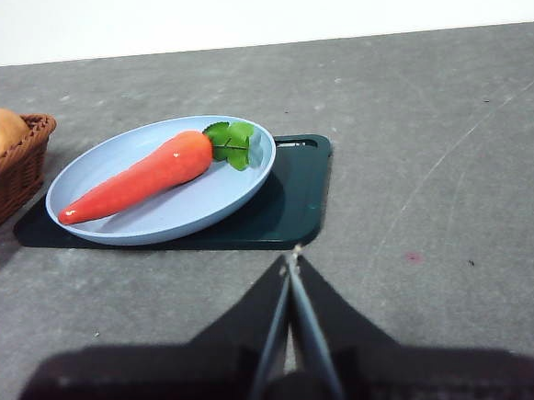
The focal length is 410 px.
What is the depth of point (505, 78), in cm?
50.0
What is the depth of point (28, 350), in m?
0.263
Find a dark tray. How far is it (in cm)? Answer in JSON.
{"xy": [281, 218], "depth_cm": 33.1}
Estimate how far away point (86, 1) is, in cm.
74.3
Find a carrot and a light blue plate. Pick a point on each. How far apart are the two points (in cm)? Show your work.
Carrot: pixel (184, 156), depth ≈ 35.9 cm
Light blue plate: pixel (189, 207), depth ≈ 35.3 cm
Difference across the image ≈ 4.4 cm
Depth difference = 35.9 − 35.3 = 0.6 cm
Total distance = √(difference across the image² + depth difference²) = √(4.4² + 0.6²) = 4.4 cm
